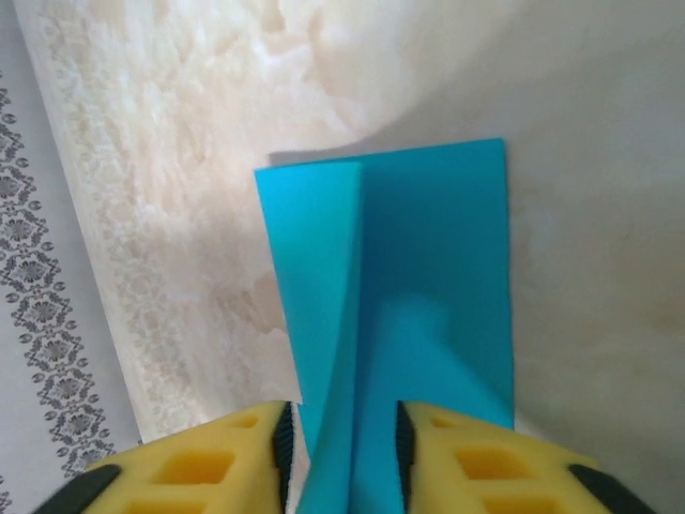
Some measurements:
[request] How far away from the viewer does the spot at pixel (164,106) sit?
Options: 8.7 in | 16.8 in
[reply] 8.7 in
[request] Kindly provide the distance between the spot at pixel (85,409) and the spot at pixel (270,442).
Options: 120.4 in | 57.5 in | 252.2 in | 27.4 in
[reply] 27.4 in
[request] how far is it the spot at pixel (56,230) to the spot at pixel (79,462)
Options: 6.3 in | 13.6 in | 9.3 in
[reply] 13.6 in
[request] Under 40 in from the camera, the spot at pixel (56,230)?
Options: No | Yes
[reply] Yes
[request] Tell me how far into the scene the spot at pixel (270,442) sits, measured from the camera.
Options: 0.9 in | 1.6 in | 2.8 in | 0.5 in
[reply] 2.8 in
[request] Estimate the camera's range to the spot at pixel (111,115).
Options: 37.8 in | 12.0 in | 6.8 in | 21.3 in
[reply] 12.0 in
